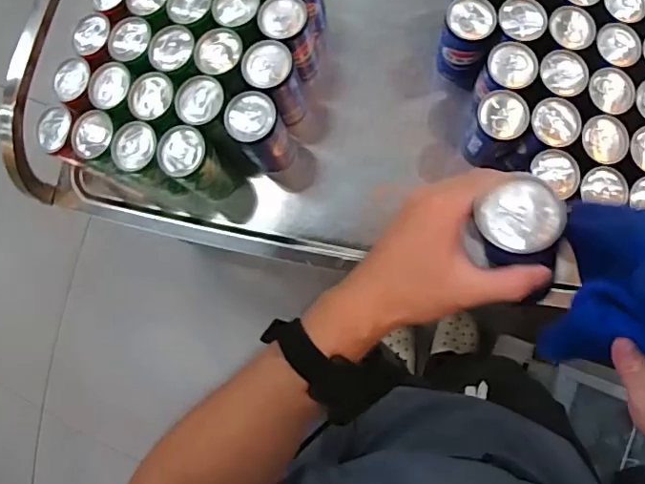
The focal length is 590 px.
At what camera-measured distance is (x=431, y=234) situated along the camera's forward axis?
15.01 inches

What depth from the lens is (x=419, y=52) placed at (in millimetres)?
741

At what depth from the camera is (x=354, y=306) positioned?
39.2 cm

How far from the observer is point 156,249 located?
1.575 metres

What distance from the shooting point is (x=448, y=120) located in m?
0.727

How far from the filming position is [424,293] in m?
0.382
